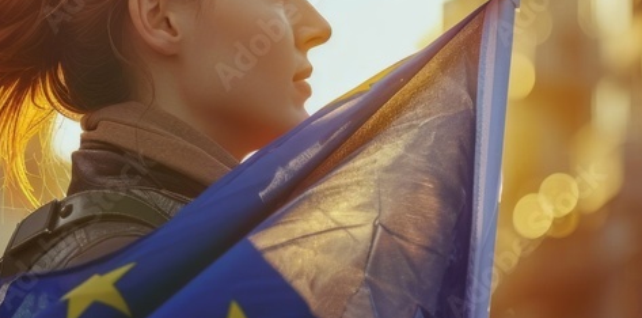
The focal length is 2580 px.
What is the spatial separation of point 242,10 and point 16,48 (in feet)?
1.24

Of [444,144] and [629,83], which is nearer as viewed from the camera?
[444,144]

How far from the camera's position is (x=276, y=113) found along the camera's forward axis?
3836 millimetres

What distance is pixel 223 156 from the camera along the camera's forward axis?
385 centimetres

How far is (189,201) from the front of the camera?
3743 millimetres

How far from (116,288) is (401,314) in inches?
15.2

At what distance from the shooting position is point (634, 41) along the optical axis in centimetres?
4071

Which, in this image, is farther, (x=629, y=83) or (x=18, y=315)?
(x=629, y=83)

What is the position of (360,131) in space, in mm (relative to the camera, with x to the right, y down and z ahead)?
(58, -41, 3800)

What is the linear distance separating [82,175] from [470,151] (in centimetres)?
58

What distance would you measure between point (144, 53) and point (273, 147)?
1.04 feet

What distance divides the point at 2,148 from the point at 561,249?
46682 mm

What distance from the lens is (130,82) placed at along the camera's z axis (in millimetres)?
3944

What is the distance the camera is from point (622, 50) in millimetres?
42373

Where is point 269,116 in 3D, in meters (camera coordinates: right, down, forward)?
(-0.08, -0.06, 3.84)

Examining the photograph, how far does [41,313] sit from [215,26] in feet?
1.91

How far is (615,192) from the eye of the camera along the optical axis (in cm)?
4172

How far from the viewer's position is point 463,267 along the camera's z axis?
139 inches

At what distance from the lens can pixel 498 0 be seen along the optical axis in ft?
12.8

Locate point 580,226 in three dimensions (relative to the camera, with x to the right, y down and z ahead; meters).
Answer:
(4.75, 1.23, 47.71)

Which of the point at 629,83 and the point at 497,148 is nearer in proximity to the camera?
the point at 497,148
